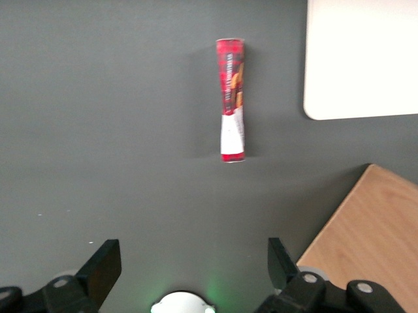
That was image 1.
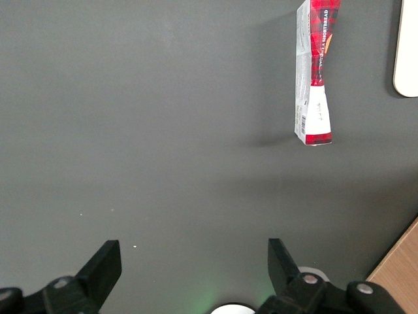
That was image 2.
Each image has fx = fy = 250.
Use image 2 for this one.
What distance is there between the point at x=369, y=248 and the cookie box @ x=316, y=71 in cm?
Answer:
About 42.9 centimeters, straight-line.
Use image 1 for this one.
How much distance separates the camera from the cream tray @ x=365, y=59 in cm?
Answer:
Around 48.3 centimeters.
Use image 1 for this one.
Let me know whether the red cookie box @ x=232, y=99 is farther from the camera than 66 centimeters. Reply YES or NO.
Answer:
NO
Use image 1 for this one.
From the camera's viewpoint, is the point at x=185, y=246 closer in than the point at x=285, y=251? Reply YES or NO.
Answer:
NO
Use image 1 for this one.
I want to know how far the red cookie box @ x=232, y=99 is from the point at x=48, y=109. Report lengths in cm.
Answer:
Estimated: 41.5 centimeters.
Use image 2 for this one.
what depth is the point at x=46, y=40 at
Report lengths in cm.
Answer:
Estimated at 48.2 centimeters.
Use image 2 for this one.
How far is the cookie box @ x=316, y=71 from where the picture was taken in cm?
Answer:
Estimated at 35.8 centimeters.
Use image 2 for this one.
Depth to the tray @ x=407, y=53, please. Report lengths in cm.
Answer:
Roughly 42.6 centimeters from the viewpoint.
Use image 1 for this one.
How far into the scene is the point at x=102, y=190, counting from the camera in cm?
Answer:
Close to 62.4 centimeters.
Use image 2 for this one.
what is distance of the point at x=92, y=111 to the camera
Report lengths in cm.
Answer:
Depth: 51.9 centimeters.
